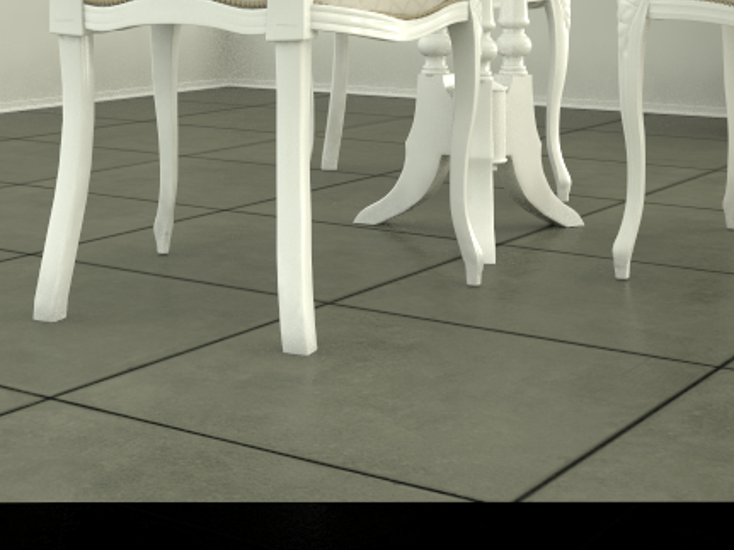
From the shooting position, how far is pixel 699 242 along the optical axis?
287cm

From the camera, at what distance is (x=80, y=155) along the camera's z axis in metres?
2.13

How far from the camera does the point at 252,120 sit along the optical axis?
15.8ft

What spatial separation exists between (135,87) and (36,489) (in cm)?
419

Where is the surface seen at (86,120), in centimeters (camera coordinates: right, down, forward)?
(-40, -22, 213)

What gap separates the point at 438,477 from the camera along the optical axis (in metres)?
1.59

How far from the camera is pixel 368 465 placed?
5.29ft

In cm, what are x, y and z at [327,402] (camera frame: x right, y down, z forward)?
(-5, 15, 182)

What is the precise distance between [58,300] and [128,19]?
42cm

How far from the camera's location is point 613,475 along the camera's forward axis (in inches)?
63.5

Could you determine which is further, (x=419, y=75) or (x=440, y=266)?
(x=419, y=75)

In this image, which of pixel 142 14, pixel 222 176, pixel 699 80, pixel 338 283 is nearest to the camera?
pixel 142 14

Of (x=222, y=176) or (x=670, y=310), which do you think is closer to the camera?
(x=670, y=310)

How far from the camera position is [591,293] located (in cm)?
243

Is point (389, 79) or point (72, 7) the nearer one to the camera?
point (72, 7)

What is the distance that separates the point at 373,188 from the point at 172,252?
34.2 inches

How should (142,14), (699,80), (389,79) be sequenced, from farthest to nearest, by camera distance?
(389,79) > (699,80) > (142,14)

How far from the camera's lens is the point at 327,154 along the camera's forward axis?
3.71m

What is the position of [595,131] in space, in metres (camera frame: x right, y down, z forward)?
(0.68, -0.43, 4.60)

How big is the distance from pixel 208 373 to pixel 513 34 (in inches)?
46.4

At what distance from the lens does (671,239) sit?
9.52 feet

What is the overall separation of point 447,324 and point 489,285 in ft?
0.91

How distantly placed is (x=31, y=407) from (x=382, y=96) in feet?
13.2
